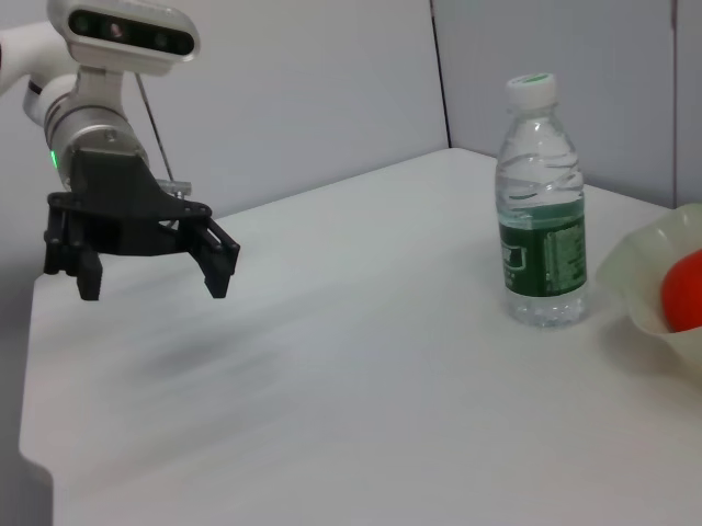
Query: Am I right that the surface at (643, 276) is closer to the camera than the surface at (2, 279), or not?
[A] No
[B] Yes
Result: B
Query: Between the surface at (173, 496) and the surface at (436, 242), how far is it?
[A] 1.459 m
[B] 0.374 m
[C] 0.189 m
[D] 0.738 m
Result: B
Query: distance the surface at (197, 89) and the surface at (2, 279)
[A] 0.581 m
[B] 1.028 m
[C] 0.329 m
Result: C
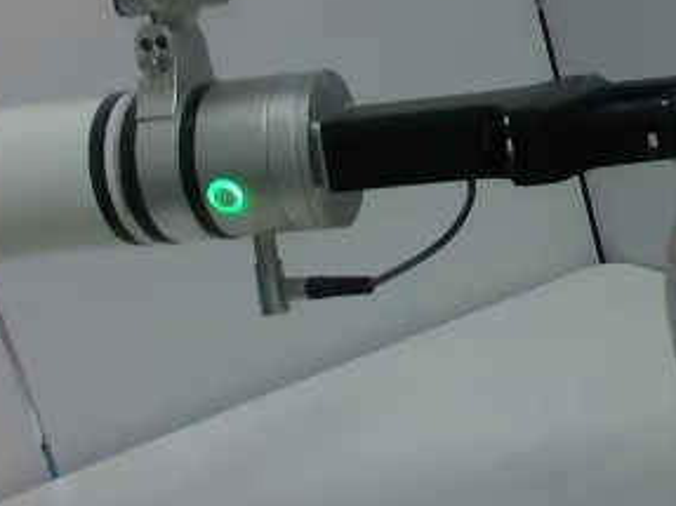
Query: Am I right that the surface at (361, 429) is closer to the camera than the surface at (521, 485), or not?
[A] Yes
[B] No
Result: B
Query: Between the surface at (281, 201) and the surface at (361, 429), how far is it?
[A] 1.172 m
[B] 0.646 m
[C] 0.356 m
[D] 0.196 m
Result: C
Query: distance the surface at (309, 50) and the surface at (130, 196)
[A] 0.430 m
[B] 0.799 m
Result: A
